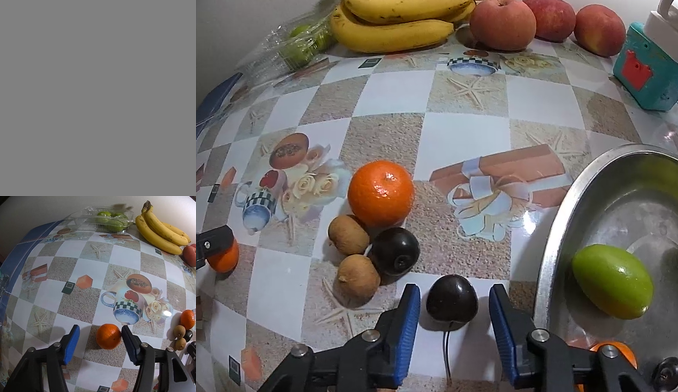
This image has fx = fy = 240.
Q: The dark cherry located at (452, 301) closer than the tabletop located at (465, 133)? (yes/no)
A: Yes.
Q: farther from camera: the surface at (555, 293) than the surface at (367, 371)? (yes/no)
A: Yes.
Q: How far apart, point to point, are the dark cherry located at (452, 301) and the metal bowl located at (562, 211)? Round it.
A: 3 inches.
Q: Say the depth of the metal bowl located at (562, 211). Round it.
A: 4 inches.
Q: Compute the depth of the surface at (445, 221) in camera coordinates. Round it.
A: 6 inches.
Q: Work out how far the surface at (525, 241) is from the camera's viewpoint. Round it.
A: 5 inches.
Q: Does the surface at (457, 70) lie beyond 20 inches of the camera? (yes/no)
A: No.
